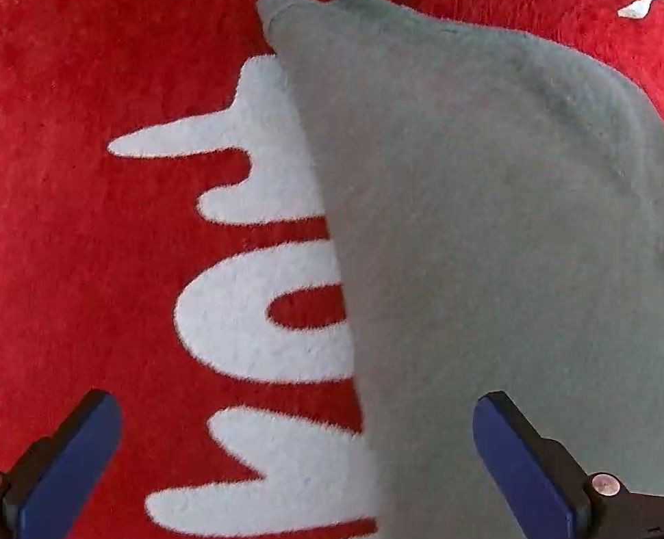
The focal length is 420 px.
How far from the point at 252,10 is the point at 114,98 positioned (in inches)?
3.75

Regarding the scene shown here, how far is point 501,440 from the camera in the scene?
9.4 centimetres

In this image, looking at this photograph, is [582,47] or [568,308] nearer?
[568,308]

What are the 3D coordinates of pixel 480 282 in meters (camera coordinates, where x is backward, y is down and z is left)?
(-0.151, 0.005, -0.056)

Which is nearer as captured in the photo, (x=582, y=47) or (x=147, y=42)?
(x=147, y=42)

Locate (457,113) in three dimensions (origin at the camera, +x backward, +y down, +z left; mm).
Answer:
(-169, -67, -55)

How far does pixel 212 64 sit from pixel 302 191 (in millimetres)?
96

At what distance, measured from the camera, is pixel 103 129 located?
20.7 cm

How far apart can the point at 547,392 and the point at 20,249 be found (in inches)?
10.56

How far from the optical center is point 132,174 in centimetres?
20.2

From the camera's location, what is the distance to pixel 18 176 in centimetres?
19.7

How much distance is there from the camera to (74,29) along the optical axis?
17.1 centimetres

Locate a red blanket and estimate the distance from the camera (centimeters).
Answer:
(53, 43), 17.2 centimeters

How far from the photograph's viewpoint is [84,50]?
0.607 ft

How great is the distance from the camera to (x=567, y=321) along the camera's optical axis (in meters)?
0.15

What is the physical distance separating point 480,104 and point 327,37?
77 mm

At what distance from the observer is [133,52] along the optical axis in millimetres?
197

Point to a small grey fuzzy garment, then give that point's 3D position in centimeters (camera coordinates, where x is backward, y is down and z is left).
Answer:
(498,241), at (-15.5, -1.1, -6.5)
